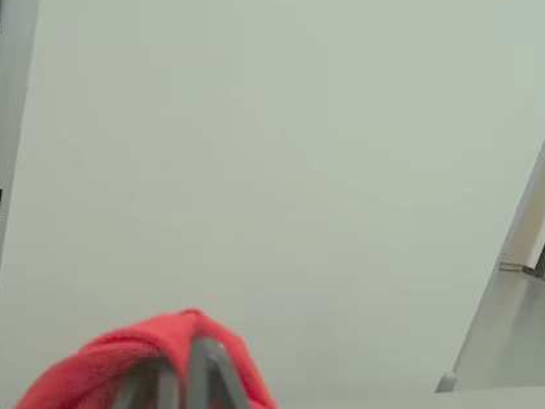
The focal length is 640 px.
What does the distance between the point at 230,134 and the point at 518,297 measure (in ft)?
10.788

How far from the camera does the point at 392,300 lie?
3.784ft

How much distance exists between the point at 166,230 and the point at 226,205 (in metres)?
0.094

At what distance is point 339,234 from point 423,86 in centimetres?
25.2

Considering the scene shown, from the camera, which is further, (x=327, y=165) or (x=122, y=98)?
(x=327, y=165)

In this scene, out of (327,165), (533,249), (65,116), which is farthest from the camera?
(533,249)

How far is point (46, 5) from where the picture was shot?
2.191ft

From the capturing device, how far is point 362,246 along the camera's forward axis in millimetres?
1065

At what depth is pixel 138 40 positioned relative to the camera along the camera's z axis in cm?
74.0

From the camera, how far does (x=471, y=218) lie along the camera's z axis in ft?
3.998

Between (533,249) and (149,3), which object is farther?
(533,249)

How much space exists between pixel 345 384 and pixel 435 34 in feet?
1.932

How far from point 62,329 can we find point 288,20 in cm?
48.5

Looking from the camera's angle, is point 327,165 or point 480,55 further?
point 480,55

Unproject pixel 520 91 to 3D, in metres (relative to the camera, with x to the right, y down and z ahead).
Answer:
(0.410, -0.182, 1.190)

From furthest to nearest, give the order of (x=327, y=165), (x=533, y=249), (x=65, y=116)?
(x=533, y=249) → (x=327, y=165) → (x=65, y=116)

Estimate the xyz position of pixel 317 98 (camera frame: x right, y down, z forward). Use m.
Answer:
(0.057, -0.141, 0.923)

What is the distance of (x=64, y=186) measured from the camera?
2.386ft

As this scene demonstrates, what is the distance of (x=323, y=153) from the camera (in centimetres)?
95.9

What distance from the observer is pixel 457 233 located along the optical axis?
120.7 centimetres

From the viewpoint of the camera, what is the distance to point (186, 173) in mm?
825

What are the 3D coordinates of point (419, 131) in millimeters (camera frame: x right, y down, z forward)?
(223, -107, 1069)

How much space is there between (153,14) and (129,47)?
4.6 cm
